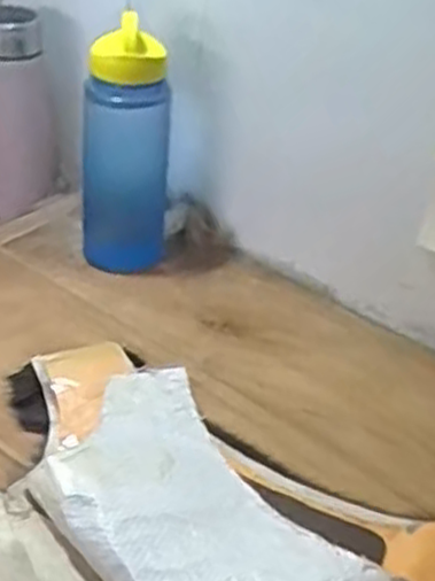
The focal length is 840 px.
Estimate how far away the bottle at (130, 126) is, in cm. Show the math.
Edge pixels: (131, 9), (121, 273)
Real span: about 24.7 cm
Apparent span = sqrt((131 - 121)^2 + (273 - 9)^2) = 264 px
Distance = focal length * real span / apparent span = 840 * 24.7 / 264 = 78.6 cm
